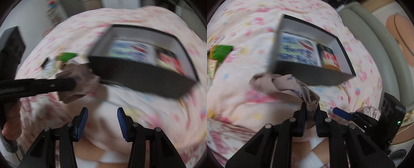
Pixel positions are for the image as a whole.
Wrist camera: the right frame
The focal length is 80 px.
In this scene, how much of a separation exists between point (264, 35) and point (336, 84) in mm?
359

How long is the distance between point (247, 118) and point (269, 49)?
0.22 metres

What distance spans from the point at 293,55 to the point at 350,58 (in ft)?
1.12

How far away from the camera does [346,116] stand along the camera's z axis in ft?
0.51

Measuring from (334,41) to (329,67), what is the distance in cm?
18.6

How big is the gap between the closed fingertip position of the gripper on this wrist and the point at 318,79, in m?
0.12

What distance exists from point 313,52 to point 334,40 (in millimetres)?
178

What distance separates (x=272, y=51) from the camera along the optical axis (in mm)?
228

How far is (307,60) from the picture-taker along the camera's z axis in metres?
0.26

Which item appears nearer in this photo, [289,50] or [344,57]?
[289,50]

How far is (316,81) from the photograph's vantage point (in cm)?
24.4

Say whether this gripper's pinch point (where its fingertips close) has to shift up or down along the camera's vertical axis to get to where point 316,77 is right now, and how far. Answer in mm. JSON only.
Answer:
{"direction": "up", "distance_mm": 54}

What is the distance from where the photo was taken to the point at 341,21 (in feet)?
2.37

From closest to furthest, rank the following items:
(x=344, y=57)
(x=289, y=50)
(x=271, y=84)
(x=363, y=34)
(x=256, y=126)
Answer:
(x=271, y=84) < (x=256, y=126) < (x=289, y=50) < (x=344, y=57) < (x=363, y=34)

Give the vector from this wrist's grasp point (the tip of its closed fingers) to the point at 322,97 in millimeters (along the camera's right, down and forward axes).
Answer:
(42, 8, 127)

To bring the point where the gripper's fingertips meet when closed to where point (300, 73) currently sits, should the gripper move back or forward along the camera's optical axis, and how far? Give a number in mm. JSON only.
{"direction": "forward", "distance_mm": 50}

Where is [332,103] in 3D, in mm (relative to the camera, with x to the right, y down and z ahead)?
(75, 64, 250)

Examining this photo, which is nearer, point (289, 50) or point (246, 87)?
point (246, 87)

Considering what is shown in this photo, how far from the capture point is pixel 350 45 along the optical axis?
0.44m

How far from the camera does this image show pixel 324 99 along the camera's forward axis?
0.25m

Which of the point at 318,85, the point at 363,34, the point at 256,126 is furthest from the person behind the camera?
the point at 363,34

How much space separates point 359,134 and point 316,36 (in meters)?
0.39

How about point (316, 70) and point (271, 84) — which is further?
point (316, 70)

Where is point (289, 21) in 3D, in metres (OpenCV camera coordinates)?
(-0.081, -0.241, 0.227)

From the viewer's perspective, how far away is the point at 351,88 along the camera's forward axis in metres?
0.34

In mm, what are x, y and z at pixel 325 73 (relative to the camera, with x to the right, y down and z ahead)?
(41, -28, 203)

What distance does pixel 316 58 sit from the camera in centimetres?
28.2
